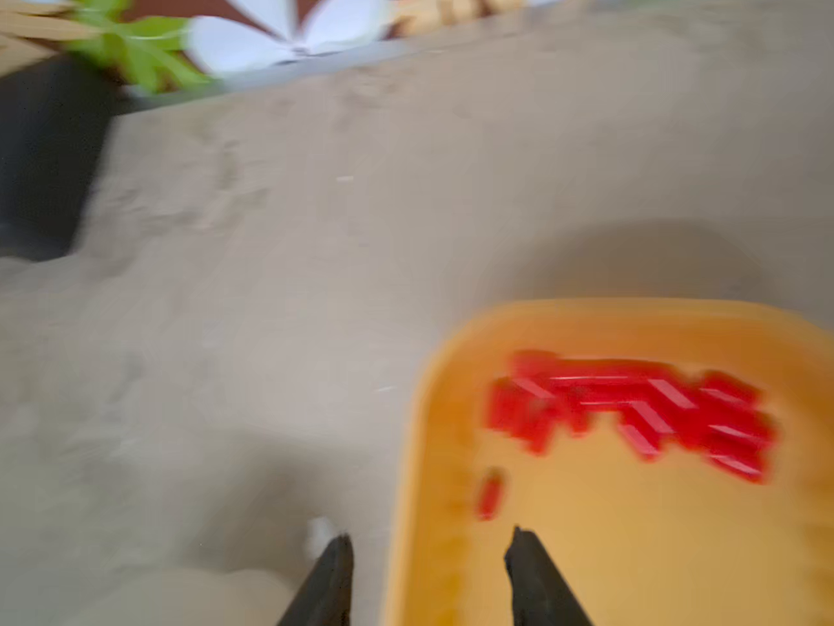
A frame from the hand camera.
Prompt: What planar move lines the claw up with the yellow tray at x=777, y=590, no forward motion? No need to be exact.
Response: Right: 0.14 m, then down: 0.08 m.

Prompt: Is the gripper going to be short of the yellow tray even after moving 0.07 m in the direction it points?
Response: No.

